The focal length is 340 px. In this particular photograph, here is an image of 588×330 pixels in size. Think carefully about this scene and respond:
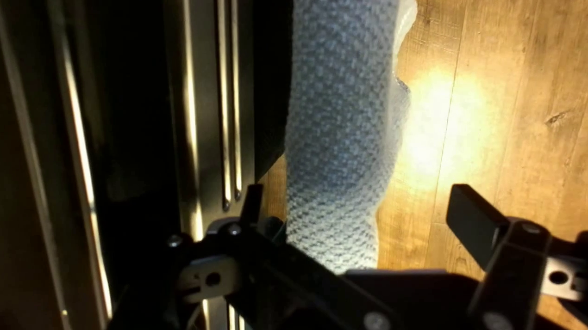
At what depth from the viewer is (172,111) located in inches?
4.82

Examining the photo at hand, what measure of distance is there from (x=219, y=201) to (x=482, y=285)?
0.12m

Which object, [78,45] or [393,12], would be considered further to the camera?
[393,12]

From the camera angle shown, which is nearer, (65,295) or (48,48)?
(48,48)

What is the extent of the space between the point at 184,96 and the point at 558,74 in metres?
1.02

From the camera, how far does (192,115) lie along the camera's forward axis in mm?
133

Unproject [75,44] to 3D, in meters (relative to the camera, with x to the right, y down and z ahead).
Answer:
(-0.055, -0.030, 0.085)

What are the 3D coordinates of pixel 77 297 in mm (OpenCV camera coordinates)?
(-66, 41, 104)

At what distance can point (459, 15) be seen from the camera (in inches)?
33.83

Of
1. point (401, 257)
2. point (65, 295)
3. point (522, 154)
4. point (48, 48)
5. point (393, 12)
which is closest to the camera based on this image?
point (48, 48)

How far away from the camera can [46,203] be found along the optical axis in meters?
0.10

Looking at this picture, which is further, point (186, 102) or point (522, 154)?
point (522, 154)

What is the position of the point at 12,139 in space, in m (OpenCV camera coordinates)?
(-0.076, -0.007, 0.092)

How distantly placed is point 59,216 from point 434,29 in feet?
3.18

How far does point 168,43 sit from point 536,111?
40.04 inches

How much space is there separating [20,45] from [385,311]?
0.11 meters

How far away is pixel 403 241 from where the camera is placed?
106.6cm

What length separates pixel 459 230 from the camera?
0.15 m

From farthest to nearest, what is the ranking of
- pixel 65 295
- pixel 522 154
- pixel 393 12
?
pixel 522 154 > pixel 393 12 > pixel 65 295

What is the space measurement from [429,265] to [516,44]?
0.67 m

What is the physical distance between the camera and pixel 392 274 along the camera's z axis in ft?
0.32

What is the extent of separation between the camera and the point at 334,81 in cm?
13.0

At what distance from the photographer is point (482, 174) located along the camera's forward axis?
950 mm
